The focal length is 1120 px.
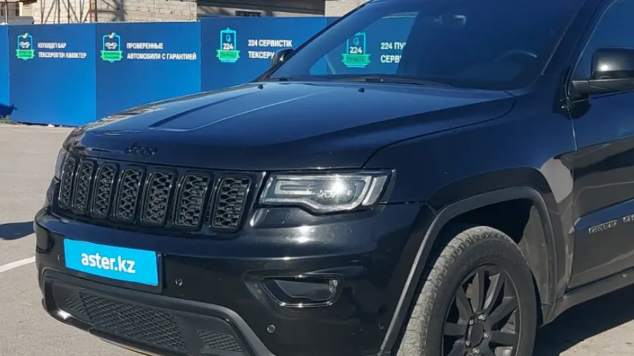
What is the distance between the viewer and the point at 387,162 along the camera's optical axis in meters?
3.80

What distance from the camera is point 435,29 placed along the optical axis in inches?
207

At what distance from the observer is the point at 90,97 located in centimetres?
2093

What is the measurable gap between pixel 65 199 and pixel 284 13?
37.8 metres

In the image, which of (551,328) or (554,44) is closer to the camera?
(554,44)

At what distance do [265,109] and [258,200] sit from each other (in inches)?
26.9

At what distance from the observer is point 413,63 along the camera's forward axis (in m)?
5.04

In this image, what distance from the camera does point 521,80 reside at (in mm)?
4576

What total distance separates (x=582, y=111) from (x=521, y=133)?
1.55 feet

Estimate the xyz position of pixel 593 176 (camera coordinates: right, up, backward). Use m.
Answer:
(1.16, 0.00, -4.64)

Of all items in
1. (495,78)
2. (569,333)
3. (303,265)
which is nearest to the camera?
(303,265)

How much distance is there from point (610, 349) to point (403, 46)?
1.81m

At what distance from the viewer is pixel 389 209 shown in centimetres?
376

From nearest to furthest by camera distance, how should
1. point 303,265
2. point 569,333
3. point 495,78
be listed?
1. point 303,265
2. point 495,78
3. point 569,333

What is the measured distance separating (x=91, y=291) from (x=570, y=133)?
1.99 metres

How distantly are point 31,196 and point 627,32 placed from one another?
7.49m

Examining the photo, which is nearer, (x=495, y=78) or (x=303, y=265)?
(x=303, y=265)

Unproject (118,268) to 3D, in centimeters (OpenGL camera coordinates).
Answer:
(-71, -32, -410)

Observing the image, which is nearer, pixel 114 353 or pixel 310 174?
pixel 310 174

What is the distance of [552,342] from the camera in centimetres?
557

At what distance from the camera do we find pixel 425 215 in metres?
3.85

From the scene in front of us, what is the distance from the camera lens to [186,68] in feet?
61.7

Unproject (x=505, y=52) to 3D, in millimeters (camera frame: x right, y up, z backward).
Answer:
(818, 546, -4842)
